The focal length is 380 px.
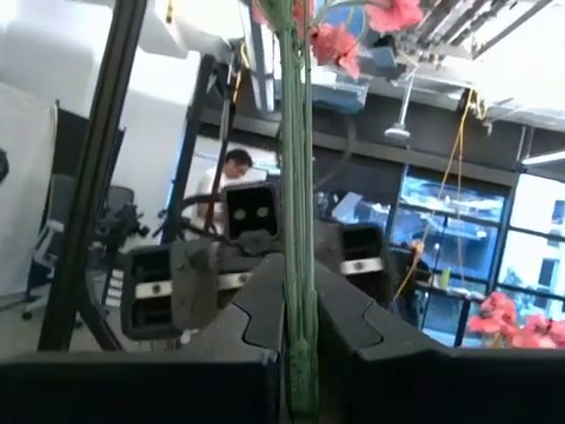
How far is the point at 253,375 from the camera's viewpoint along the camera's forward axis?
0.035 metres

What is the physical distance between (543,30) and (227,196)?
3.613 meters

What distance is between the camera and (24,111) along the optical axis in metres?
3.010

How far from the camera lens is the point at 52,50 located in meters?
3.441

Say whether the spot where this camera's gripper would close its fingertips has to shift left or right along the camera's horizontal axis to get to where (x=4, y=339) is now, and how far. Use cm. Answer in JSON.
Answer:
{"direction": "left", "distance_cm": 190.8}

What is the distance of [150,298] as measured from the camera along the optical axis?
25.1cm

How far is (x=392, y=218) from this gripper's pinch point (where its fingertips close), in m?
4.753

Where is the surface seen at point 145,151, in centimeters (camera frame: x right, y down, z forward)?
(-140.8, -62.2, 382.8)

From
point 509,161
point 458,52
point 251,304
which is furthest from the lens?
point 509,161

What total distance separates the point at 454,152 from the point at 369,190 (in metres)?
1.116

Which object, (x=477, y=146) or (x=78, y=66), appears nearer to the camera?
(x=78, y=66)

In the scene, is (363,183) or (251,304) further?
(363,183)

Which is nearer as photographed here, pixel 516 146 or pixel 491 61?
pixel 491 61

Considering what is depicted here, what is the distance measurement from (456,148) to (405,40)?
1.852 metres

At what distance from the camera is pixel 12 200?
3008 millimetres

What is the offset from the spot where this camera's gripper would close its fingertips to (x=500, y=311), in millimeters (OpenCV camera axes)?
(220, 85, 295)

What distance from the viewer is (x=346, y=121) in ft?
15.458

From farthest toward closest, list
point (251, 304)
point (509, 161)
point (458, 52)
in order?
1. point (509, 161)
2. point (458, 52)
3. point (251, 304)

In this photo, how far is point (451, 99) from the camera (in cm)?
433.1

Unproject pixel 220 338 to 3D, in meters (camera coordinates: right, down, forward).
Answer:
(-0.010, 0.020, 0.061)

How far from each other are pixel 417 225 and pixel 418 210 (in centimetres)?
18.4

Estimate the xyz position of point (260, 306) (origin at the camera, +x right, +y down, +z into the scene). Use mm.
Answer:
(-4, 18, 73)

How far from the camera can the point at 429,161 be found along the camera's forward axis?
4686 millimetres

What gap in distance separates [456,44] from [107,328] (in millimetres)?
3654

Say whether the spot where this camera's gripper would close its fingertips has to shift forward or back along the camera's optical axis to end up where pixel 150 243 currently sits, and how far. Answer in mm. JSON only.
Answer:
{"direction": "forward", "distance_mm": 2007}

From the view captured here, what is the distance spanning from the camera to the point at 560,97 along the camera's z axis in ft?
12.452

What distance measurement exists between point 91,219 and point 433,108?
4.824 metres
